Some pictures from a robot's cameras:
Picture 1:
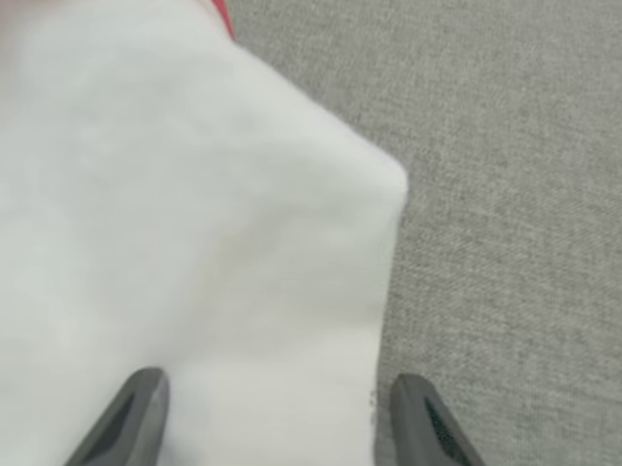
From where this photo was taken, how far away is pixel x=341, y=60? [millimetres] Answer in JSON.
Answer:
{"result_mm": 182}
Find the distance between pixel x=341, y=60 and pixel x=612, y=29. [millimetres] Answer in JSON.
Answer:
{"result_mm": 91}
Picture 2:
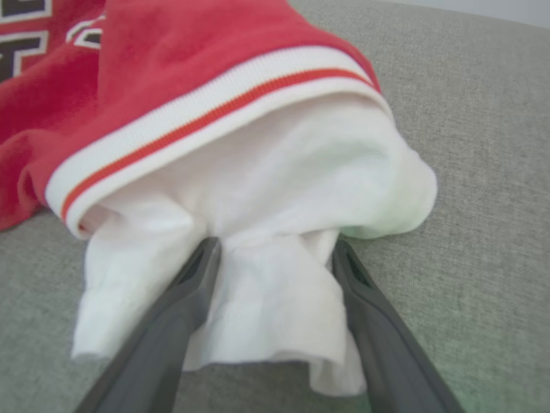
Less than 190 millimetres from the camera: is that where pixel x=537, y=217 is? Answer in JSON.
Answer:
{"result": true}
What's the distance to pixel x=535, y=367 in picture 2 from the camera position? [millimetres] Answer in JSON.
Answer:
{"result_mm": 82}
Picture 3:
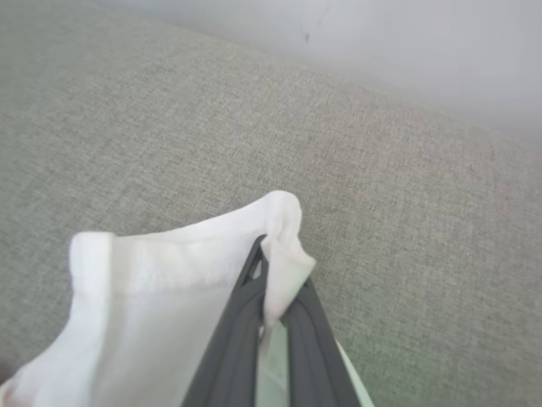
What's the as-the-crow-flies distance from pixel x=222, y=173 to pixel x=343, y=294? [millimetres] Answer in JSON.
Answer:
{"result_mm": 77}
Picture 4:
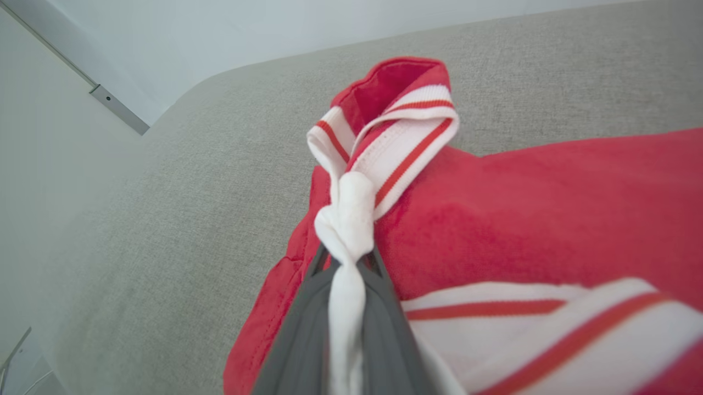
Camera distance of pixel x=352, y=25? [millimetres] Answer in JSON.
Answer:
{"result_mm": 512}
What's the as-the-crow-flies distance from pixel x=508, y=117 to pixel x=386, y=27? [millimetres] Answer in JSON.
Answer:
{"result_mm": 430}
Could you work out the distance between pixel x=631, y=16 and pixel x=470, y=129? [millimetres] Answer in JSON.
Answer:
{"result_mm": 139}
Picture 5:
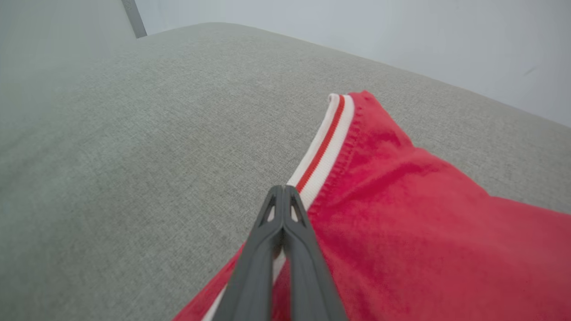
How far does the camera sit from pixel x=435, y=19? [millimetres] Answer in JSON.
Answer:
{"result_mm": 419}
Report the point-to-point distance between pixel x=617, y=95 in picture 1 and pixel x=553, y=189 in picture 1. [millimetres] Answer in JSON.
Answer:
{"result_mm": 49}
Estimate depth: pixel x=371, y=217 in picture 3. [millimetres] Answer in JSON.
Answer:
{"result_mm": 118}
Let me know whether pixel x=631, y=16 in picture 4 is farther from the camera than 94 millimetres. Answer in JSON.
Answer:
{"result": true}
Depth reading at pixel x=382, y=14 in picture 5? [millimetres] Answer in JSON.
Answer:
{"result_mm": 474}
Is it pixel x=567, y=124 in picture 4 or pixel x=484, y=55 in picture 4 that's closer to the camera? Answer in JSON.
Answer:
{"result": "pixel x=567, y=124 in picture 4"}
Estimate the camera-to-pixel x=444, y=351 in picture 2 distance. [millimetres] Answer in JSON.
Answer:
{"result_mm": 88}
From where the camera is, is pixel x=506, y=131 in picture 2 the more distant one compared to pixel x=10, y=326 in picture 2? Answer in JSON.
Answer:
{"result": true}
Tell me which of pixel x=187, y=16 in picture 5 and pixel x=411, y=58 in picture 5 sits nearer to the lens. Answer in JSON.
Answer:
{"result": "pixel x=411, y=58 in picture 5"}
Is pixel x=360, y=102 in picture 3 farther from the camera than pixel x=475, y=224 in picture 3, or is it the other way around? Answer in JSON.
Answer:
{"result": "pixel x=360, y=102 in picture 3"}
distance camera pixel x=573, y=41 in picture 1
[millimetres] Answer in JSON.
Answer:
{"result_mm": 196}
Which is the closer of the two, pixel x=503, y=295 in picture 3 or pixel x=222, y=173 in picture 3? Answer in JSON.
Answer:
{"result": "pixel x=503, y=295 in picture 3"}
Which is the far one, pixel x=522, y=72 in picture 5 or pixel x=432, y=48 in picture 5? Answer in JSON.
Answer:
{"result": "pixel x=432, y=48 in picture 5"}
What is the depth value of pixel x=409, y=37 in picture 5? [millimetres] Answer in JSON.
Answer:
{"result_mm": 463}
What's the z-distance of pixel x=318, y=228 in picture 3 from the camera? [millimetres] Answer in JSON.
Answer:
{"result_mm": 118}
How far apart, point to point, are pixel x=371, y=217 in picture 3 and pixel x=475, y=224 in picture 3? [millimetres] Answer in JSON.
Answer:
{"result_mm": 43}
